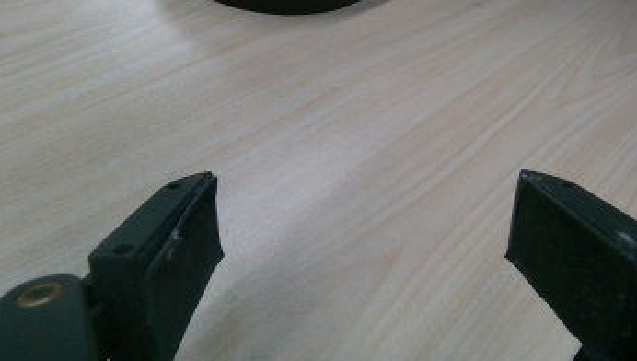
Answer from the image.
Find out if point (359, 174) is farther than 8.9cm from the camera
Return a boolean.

True

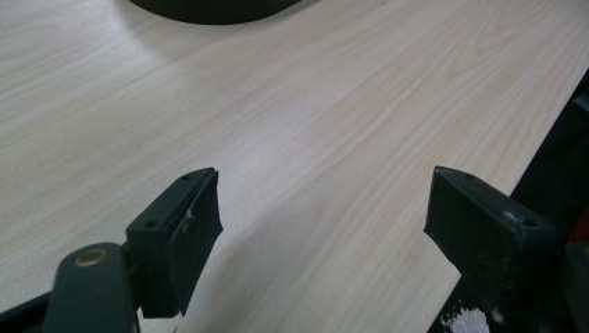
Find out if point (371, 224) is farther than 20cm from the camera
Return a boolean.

False

